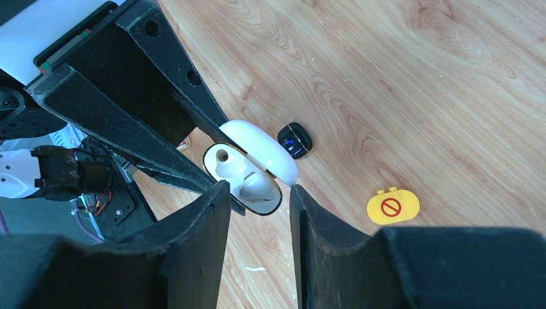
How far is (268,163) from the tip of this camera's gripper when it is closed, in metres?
0.015

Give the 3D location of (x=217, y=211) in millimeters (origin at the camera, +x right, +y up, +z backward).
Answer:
(-21, -24, -112)

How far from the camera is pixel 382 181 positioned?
1.271ft

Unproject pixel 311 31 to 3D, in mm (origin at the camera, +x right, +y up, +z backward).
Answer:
(67, 195, -442)

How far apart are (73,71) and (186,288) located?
110 millimetres

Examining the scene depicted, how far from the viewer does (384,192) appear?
36.0cm

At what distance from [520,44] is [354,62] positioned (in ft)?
0.662

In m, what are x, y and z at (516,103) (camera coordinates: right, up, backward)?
(0.309, 0.061, -0.343)

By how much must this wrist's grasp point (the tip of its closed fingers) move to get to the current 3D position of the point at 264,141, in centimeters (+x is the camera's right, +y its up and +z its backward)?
(0.3, 2.4, 0.5)

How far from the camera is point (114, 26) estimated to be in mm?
136

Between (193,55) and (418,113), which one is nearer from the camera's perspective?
(418,113)

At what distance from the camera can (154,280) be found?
55 millimetres

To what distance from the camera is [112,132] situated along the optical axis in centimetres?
14.1

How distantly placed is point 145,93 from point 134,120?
0.029m

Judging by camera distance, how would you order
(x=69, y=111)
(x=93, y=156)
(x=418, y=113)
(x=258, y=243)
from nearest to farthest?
(x=69, y=111), (x=418, y=113), (x=258, y=243), (x=93, y=156)

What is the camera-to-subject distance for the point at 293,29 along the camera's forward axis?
45.4 cm

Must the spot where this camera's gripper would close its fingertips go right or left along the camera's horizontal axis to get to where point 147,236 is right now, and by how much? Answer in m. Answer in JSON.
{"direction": "left", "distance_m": 0.028}

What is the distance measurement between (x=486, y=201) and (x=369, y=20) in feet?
0.970

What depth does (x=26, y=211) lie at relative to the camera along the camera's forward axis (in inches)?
25.10

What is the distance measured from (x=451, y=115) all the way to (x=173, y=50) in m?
0.366

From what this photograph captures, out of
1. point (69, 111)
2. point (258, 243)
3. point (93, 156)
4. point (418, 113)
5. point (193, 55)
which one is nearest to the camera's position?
point (69, 111)

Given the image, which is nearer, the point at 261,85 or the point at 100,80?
the point at 100,80

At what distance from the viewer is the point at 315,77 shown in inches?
17.08

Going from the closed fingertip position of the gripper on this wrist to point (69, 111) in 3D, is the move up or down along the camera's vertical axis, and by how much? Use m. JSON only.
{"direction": "up", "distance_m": 0.037}

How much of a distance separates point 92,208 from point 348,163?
0.510 m

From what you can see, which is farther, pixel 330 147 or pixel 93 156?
pixel 93 156

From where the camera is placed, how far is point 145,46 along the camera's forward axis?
138mm
